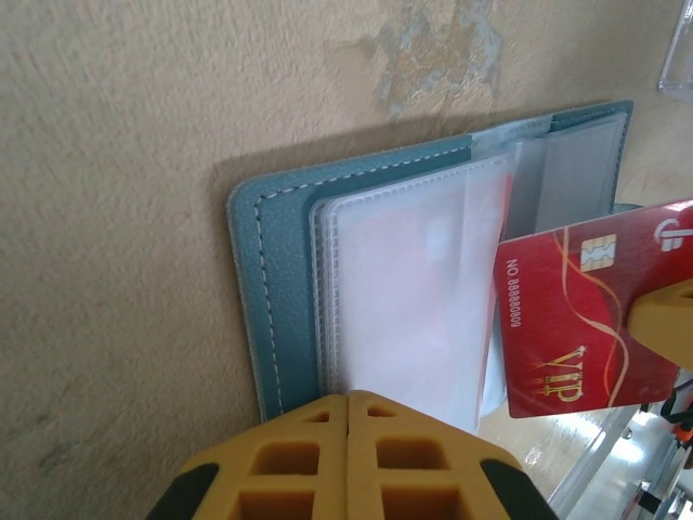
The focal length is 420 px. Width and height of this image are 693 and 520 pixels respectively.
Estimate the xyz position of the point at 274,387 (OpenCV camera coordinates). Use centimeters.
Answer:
(-1.3, 2.6, 8.3)

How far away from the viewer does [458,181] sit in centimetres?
9.3

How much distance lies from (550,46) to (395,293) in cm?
8.5

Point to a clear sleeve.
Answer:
(412, 294)

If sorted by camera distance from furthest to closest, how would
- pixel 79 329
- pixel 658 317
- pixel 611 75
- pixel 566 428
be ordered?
pixel 566 428 → pixel 611 75 → pixel 658 317 → pixel 79 329

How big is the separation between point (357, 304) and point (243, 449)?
0.034 metres

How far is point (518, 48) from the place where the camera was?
0.107m

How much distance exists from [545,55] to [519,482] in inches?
4.33

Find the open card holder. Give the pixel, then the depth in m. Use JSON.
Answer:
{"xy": [276, 294], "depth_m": 0.075}

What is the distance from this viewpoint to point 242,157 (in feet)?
0.225

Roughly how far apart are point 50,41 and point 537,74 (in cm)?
11.5

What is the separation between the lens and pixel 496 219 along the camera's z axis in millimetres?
107

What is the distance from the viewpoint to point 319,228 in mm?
75

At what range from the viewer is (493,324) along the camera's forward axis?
126 millimetres

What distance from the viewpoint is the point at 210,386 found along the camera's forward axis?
7.9cm

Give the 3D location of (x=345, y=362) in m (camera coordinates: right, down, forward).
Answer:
(0.001, 0.022, 0.089)

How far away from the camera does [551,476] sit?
276 mm

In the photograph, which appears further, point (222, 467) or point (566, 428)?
point (566, 428)

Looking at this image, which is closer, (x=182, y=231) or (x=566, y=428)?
(x=182, y=231)
